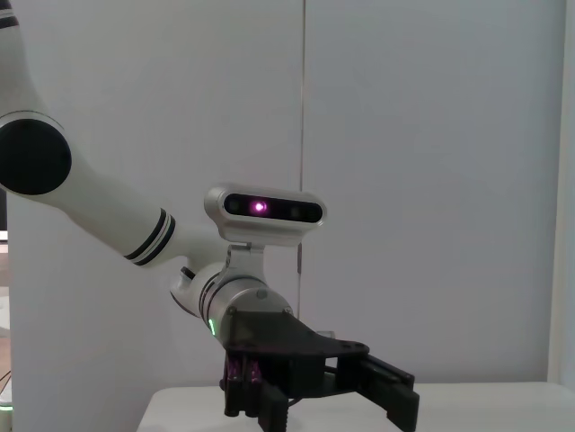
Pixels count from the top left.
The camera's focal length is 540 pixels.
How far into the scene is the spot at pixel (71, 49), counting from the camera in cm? The range from the camera to the spot at pixel (71, 49) is 66.7cm.
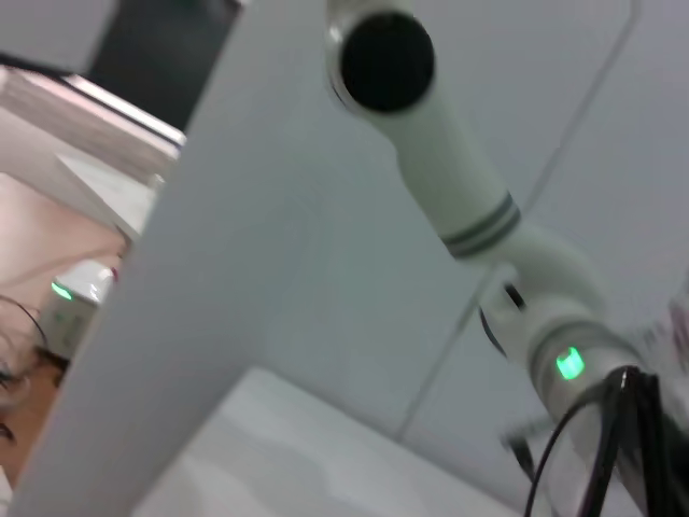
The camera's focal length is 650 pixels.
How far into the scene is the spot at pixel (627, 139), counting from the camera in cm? The range from the camera to the spot at pixel (627, 139) is 70.6cm.
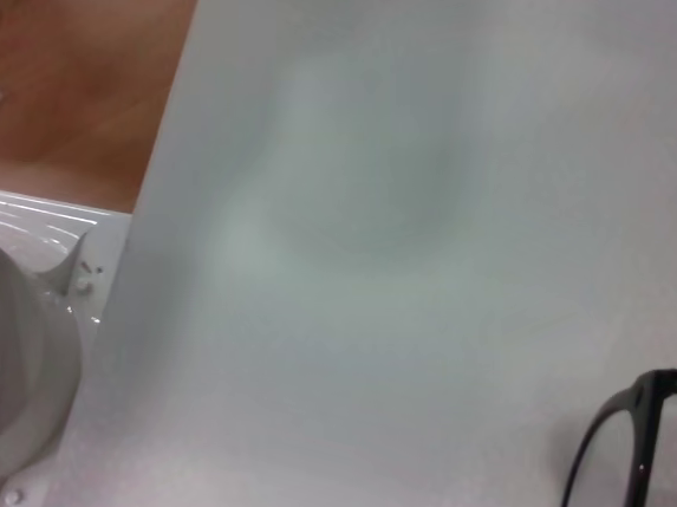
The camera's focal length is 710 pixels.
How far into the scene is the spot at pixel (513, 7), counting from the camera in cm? The range from the camera to the spot at pixel (513, 7) is 26.6cm.
